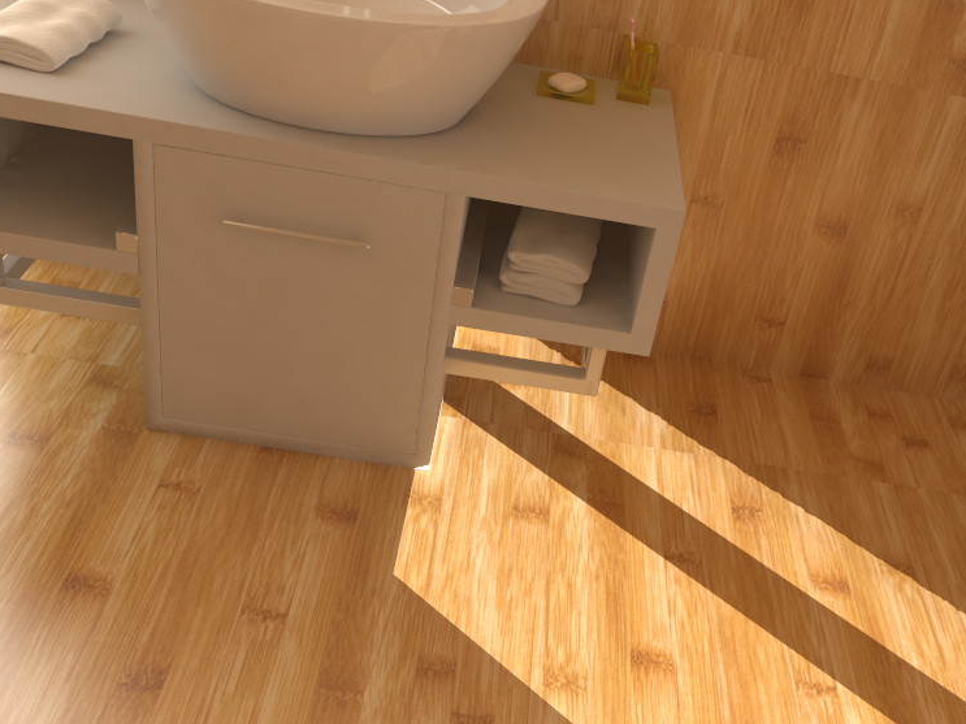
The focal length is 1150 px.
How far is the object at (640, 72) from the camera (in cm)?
203.5
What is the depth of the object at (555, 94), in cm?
202.4
